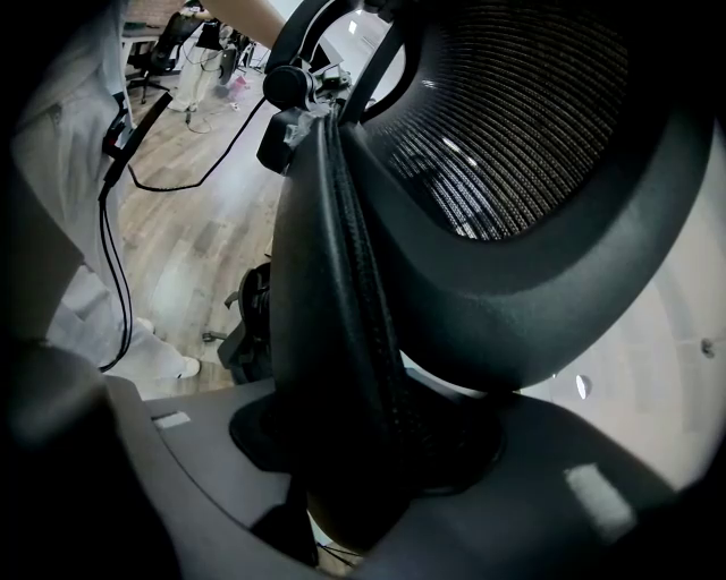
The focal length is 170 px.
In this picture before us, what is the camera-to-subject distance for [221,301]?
78.6cm

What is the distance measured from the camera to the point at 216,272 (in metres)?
0.813

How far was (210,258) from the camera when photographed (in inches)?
31.83

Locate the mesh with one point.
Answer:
(511, 126)

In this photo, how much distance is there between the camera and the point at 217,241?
0.870 m
